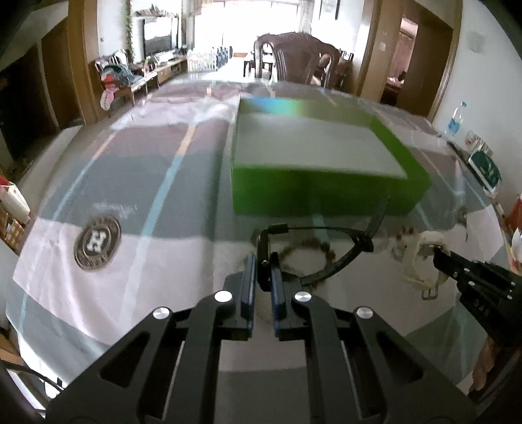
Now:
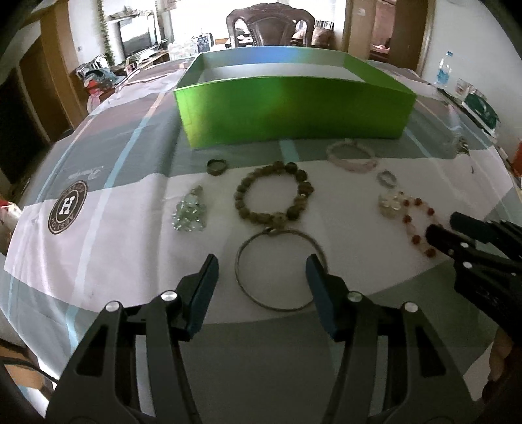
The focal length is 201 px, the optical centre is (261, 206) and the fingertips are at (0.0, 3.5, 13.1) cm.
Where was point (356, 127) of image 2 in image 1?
[375, 205]
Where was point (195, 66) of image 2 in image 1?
[241, 127]
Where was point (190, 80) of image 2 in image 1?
[240, 152]
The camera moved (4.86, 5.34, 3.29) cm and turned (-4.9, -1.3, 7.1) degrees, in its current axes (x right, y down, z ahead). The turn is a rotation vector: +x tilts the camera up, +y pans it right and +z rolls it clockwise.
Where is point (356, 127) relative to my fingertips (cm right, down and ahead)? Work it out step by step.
In image 1: (375, 205)
Lens distortion: too large to triangulate
Estimated depth ≈ 20.2 cm
Right of the camera ≈ 11.2 cm
Down from the camera ≈ -9.3 cm
From the fingertips = (right, down, depth) − fingertips = (11.2, -9.3, 20.2) − (0.0, 3.5, 13.1) = (11.2, -12.8, 7.1) cm
Between the fingers? no
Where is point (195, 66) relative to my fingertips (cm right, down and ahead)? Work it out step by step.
In image 1: (241, 127)
Lens distortion: too large to triangulate
Estimated depth ≈ 22.2 cm
Right of the camera ≈ -9.3 cm
Down from the camera ≈ -19.9 cm
From the fingertips = (right, down, depth) − fingertips = (-9.3, -19.9, 22.2) − (0.0, 3.5, 13.1) = (-9.3, -23.4, 9.1) cm
Between the fingers? no
